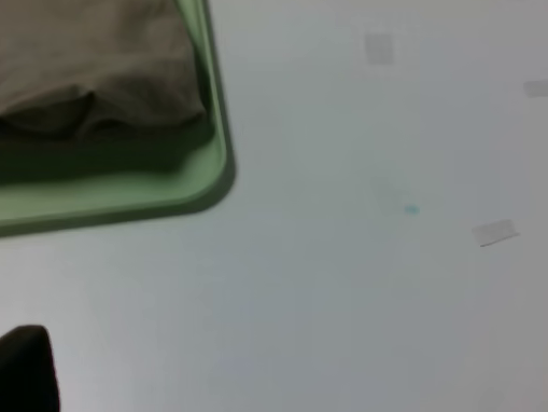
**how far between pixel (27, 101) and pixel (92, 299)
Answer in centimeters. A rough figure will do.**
11 cm.

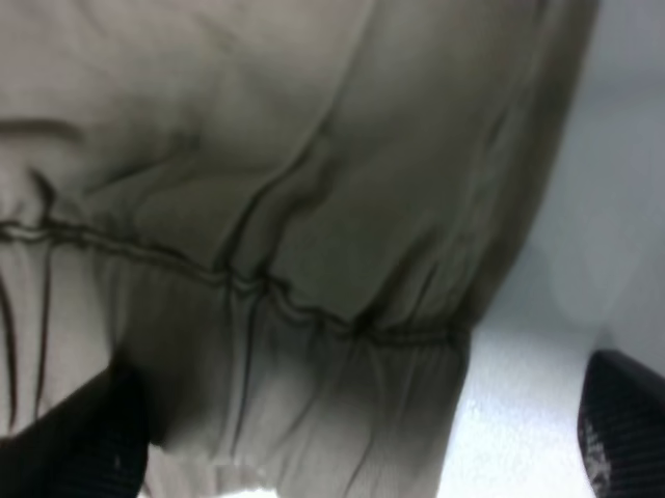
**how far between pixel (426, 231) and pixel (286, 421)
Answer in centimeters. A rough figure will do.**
4 cm.

